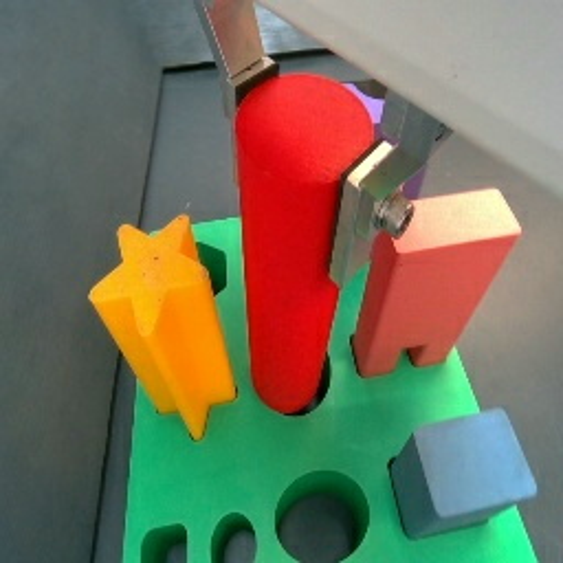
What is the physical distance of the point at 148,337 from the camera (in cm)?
14.6

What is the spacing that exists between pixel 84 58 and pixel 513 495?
49.8 centimetres

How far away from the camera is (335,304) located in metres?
0.17

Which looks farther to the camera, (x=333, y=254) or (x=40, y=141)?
(x=40, y=141)

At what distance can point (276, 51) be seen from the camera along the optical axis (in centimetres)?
52.7

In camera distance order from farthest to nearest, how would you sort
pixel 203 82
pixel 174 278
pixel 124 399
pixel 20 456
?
pixel 203 82, pixel 124 399, pixel 20 456, pixel 174 278

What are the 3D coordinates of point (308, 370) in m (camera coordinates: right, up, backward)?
(0.019, -0.037, -0.197)

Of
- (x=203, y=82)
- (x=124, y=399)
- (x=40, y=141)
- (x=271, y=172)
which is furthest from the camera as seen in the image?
(x=203, y=82)

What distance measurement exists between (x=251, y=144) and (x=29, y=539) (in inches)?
9.10

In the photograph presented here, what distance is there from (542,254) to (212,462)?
35.6cm

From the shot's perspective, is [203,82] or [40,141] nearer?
[40,141]

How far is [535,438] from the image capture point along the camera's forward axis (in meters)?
0.27

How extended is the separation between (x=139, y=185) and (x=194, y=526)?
0.963ft

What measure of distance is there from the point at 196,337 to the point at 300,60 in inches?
18.04

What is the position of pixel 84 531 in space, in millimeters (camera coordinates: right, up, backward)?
(-131, -128, -236)

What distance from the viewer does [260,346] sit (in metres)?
0.19

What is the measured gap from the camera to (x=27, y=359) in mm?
246

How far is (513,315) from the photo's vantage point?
317mm

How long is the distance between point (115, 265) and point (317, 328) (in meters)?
0.24

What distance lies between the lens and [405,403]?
0.757 feet

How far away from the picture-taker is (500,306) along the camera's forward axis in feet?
1.06

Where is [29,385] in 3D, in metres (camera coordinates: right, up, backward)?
(-0.174, -0.054, -0.242)

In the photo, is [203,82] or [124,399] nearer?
[124,399]
